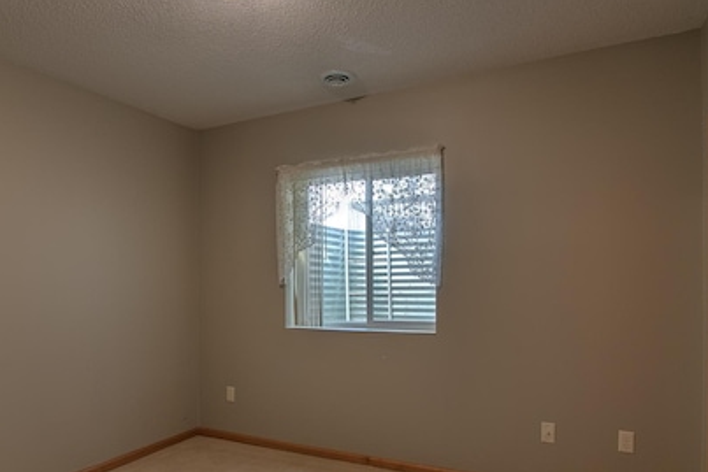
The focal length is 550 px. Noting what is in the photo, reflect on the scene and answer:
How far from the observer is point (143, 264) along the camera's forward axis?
145 inches

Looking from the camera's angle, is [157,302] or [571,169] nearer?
[571,169]

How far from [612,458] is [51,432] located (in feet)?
10.1

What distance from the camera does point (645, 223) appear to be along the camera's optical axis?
2869 millimetres

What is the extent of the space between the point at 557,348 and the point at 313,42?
2049 millimetres

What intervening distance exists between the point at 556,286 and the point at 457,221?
0.66m

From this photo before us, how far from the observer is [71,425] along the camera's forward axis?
309 cm

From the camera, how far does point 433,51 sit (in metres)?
2.98

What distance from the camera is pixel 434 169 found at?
3.38 meters

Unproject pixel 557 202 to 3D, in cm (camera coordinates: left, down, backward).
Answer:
(-109, -17, -307)

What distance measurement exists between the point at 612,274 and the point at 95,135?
122 inches

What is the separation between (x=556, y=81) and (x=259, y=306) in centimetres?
236

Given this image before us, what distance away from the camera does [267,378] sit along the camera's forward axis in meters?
3.85

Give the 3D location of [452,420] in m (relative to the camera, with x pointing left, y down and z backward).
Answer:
(-0.58, 1.10, -3.23)

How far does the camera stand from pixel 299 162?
385 cm

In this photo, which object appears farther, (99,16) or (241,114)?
(241,114)

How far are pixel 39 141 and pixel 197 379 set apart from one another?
2.03m

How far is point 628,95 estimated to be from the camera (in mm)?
2961

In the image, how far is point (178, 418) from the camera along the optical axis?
153 inches

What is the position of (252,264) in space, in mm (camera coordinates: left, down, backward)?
(753, 213, -3982)

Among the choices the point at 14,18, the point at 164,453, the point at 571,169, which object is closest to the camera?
the point at 14,18

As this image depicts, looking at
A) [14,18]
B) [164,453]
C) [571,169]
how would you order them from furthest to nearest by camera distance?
[164,453] → [571,169] → [14,18]

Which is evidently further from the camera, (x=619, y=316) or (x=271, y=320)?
(x=271, y=320)
